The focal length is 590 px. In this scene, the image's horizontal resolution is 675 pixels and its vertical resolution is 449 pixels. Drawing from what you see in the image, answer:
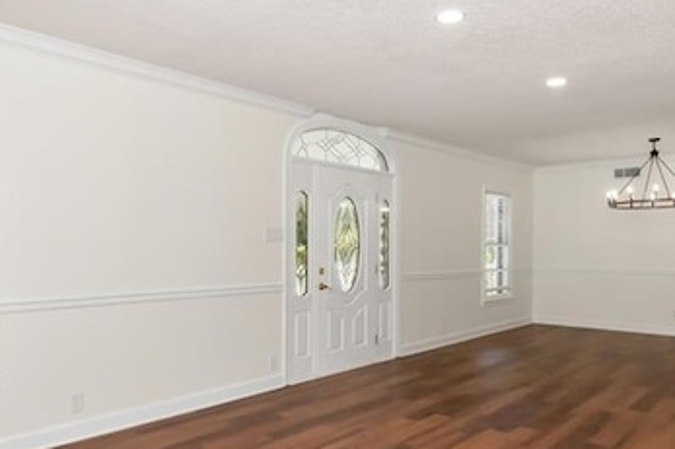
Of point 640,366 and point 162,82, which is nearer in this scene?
point 162,82

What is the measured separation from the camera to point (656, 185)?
27.6ft

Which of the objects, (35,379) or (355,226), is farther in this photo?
(355,226)

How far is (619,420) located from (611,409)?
318 mm

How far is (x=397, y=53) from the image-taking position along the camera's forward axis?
13.2 ft

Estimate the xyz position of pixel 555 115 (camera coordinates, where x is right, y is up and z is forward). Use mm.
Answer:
(2145, 1059, 5855)

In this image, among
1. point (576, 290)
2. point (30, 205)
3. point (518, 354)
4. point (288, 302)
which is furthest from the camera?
point (576, 290)

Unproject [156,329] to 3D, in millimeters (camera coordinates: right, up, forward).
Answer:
(-1348, -793, 4444)

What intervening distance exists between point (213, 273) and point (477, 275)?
445 centimetres

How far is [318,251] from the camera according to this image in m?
5.80

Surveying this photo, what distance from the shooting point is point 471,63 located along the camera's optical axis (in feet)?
13.7

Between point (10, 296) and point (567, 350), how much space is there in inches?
237

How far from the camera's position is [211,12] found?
11.0 ft

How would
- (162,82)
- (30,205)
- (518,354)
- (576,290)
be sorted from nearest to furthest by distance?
(30,205)
(162,82)
(518,354)
(576,290)

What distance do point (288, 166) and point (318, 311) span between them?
1447 mm

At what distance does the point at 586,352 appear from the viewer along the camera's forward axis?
276 inches

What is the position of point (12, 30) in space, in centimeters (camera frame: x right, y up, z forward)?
(-194, 115, 368)

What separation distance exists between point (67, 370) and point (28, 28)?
2.15m

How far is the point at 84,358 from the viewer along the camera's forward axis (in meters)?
4.02

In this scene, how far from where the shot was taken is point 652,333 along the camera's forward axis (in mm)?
8375

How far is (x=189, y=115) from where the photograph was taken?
4.71 m

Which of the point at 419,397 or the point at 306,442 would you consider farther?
the point at 419,397

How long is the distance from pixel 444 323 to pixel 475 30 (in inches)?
186
